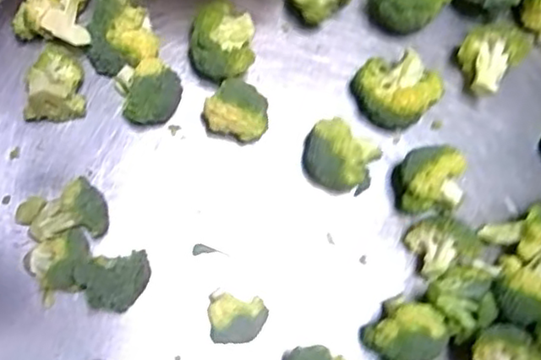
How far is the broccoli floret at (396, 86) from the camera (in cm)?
48.6
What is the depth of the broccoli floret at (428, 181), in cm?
46.7
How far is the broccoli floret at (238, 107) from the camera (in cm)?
48.0
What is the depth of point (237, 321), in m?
0.437
